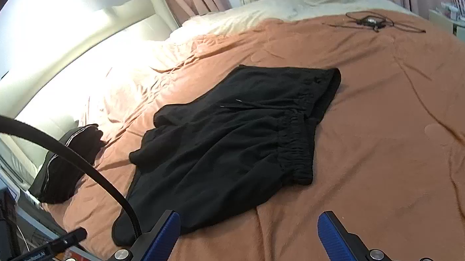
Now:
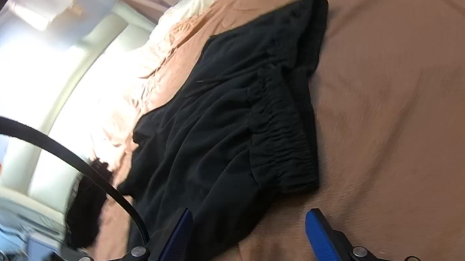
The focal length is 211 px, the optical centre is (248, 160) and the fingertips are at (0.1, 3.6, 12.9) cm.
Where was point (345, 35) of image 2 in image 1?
[344, 107]
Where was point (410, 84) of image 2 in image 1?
[371, 145]
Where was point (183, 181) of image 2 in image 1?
[214, 163]
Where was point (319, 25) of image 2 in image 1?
[330, 94]
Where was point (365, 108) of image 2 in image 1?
[343, 151]
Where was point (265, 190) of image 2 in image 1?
[286, 175]
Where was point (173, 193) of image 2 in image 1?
[202, 169]
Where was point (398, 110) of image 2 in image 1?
[360, 156]
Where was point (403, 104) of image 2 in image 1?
[364, 154]
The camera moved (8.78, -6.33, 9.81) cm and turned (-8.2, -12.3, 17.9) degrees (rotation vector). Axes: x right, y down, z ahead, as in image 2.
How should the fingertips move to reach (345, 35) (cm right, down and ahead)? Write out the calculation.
In image 1: (344, 107)
Lens distortion: too large to triangulate
Depth ≈ 20.2 cm
Right of the camera ≈ 11.9 cm
Down from the camera ≈ -15.2 cm
Offset = (right, down, depth) − fingertips = (11.9, -15.2, 20.2) − (0.1, 3.6, 12.9) = (11.8, -18.8, 7.3) cm
Is that point where the fingertips would close? no
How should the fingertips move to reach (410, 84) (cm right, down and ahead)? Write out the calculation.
In image 1: (371, 145)
Lens distortion: too large to triangulate
Depth ≈ 13.2 cm
Right of the camera ≈ 14.1 cm
Down from the camera ≈ -6.6 cm
Offset = (right, down, depth) − fingertips = (14.1, -6.6, 13.2) − (0.1, 3.6, 12.9) = (14.0, -10.2, 0.3) cm
Is that point where the fingertips would close? no
